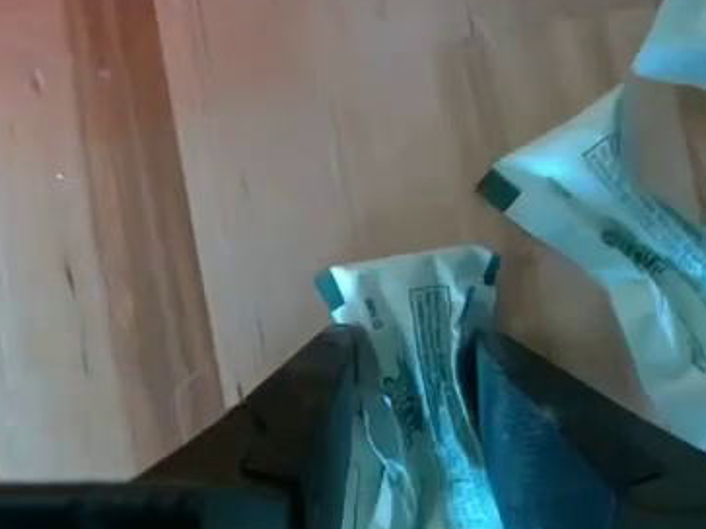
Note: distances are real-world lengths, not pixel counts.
The spot at 537,493 lies at a distance from the spot at 98,41 of about 10.4 cm.
The spot at 537,493 is at a depth of 7.7 cm.
From where the picture was taken, the spot at 4,105 is about 11.6 cm away.
The z-distance from the camera to the spot at 662,259 is 10.3 cm.
